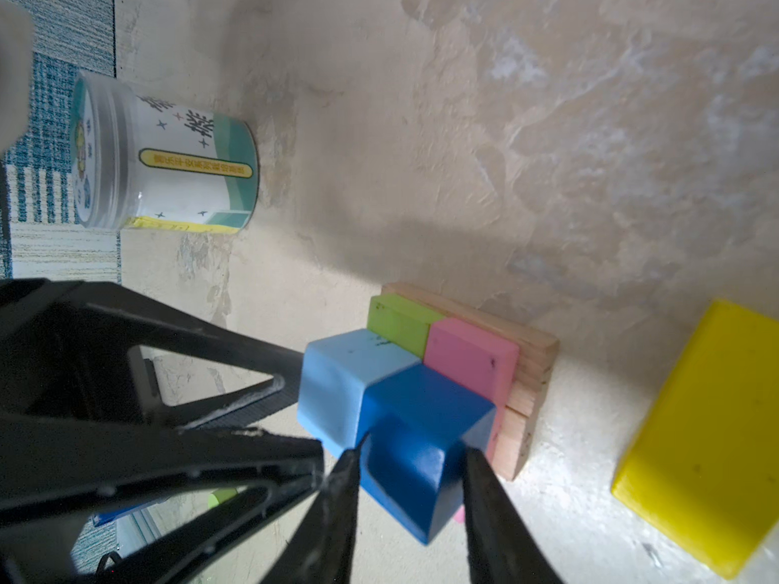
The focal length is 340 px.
- Which way does the yellow block near (768, 393) need to move, left or right, to be horizontally centred in the photo?
= left
- Are the robot's fingers to the left of the light-blue cube near (348, 362)? Write 1 for yes and 0 for no.
= 0
- Getting the dark-blue cube near (425, 418) to the yellow block near (768, 393) means moving it which way on screen, right or left?
= right
- Should the gripper be moved down or up in the picture so that it moves away from the yellow block near (768, 393)?
= down
